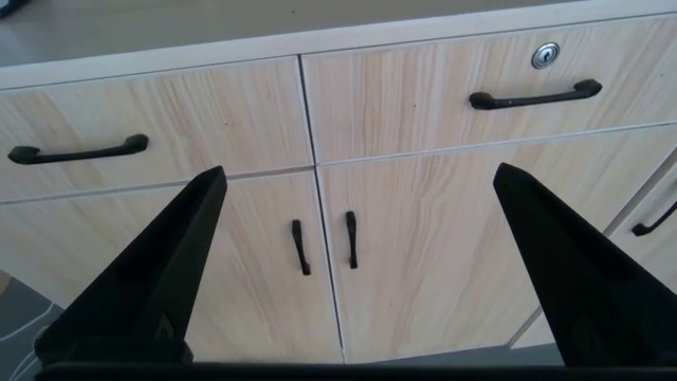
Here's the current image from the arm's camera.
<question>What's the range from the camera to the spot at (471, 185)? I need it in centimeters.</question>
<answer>49.5</answer>
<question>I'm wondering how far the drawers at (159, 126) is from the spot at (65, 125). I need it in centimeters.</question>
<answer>8.1</answer>
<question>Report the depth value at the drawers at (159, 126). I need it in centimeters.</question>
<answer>33.2</answer>
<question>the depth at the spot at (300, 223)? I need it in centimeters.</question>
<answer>49.8</answer>
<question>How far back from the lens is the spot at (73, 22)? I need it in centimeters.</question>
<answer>33.8</answer>
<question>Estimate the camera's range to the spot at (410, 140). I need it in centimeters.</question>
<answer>40.7</answer>
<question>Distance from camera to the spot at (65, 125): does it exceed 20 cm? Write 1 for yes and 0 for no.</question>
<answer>1</answer>
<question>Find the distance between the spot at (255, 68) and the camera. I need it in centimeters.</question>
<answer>30.2</answer>
